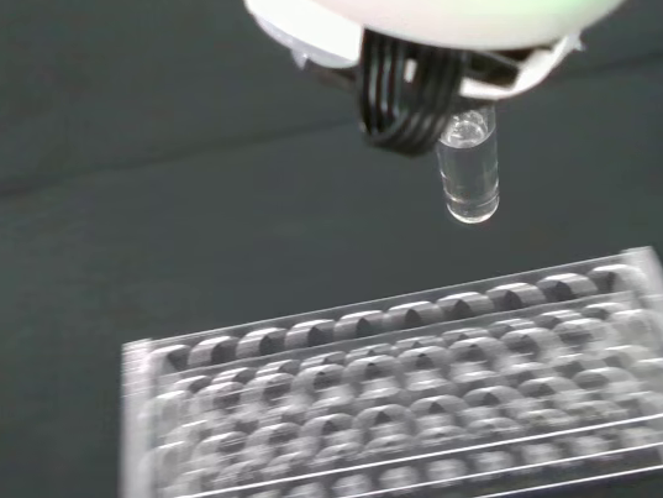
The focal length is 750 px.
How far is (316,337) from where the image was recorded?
42.4 centimetres

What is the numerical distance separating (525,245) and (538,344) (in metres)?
0.074

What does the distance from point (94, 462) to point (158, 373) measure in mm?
80

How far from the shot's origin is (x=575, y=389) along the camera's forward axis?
387 mm

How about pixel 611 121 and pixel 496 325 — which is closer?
pixel 496 325

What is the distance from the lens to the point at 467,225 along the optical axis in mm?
467

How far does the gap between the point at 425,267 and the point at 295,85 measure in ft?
0.630

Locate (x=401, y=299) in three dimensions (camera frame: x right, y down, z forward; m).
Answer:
(0.036, 0.026, 0.390)

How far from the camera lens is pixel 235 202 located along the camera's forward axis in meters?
0.507

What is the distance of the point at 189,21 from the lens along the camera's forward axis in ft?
2.061

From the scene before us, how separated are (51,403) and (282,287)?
0.148 metres

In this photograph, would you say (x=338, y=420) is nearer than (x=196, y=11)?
Yes

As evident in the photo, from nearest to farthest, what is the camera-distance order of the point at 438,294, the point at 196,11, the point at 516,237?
the point at 438,294 → the point at 516,237 → the point at 196,11

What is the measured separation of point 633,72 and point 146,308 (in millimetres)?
363

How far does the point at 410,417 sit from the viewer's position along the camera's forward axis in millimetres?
395

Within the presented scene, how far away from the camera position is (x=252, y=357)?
0.400 meters

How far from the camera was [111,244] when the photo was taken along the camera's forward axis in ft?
1.645

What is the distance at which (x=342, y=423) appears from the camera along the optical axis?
39.8 cm

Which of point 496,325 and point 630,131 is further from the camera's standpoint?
point 630,131

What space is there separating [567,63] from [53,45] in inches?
16.33

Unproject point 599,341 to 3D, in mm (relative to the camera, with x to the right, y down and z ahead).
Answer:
(137, 47, 389)

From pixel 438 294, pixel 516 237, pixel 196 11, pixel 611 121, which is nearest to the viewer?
pixel 438 294

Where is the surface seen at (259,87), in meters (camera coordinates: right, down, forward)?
(-0.054, -0.123, 0.569)
